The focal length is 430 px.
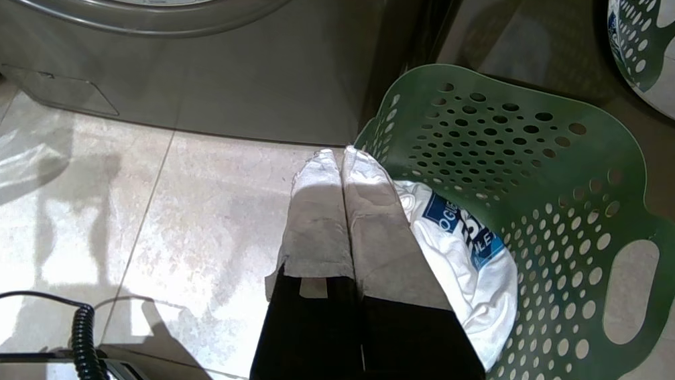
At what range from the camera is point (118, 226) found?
73.0cm

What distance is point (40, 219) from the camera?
724 millimetres

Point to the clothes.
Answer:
[470,259]

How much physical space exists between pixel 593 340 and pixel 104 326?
2.211 feet

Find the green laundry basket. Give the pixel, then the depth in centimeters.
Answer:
(550, 219), 61.1 centimeters

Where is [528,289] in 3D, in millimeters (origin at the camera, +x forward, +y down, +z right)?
(612, 135, 259)

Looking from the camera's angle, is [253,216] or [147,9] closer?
[147,9]

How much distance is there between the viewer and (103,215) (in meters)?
0.735

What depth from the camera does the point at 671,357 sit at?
71.2cm

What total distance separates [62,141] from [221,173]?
0.317 meters

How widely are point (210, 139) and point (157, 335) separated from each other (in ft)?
1.169

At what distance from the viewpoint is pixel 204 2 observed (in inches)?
19.20

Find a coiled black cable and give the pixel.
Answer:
(88,352)

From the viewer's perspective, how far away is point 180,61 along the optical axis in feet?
1.851

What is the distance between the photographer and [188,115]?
72.3 centimetres

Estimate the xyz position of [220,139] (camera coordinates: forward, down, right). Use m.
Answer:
(0.799, -0.097, -0.223)

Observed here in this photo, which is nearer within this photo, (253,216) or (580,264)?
(580,264)

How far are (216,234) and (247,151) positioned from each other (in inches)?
6.56

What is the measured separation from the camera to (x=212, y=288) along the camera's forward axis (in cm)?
70.7
